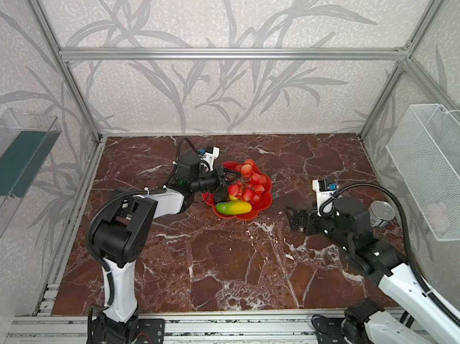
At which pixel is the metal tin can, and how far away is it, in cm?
(380, 211), 94.0 cm
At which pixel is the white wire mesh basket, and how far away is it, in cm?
(456, 200), 77.7 cm
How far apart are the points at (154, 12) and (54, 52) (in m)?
0.36
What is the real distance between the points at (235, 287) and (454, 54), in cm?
93.7
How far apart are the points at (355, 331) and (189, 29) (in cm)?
97.3
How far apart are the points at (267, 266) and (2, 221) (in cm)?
71.0
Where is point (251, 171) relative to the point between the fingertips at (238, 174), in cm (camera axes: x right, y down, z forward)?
4.3, -0.9, -0.1
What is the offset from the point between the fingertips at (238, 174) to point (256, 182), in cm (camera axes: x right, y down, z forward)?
5.6, 2.9, -0.2
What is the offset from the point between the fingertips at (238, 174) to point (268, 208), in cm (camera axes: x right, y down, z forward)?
10.4, 11.8, 3.5
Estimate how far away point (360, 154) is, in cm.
117.2
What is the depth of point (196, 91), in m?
1.12
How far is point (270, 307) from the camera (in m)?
0.80
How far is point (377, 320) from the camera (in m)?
0.63
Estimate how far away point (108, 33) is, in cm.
92.4
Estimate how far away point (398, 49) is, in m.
0.96
